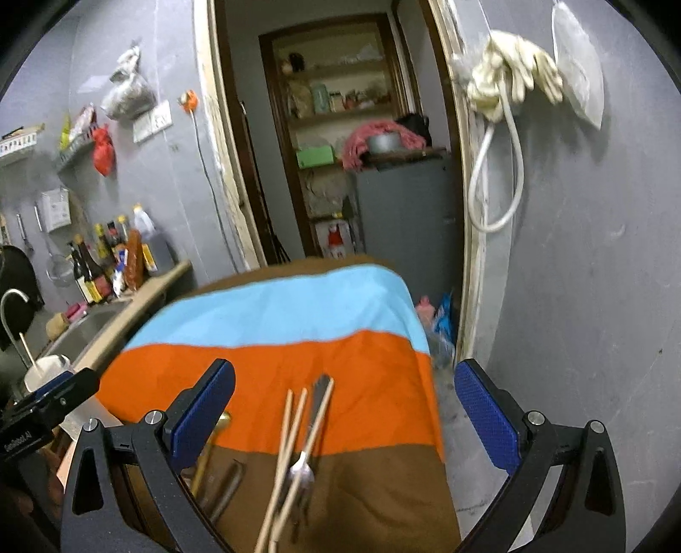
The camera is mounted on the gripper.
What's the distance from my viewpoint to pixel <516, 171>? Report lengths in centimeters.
51.4 cm.
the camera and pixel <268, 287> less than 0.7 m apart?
Yes.
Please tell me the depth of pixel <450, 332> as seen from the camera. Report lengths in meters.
1.073 m, roughly.
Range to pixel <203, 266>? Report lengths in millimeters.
796 mm.
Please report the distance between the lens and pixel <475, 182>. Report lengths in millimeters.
Roughly 518 mm.
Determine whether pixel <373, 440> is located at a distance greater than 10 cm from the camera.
Yes.
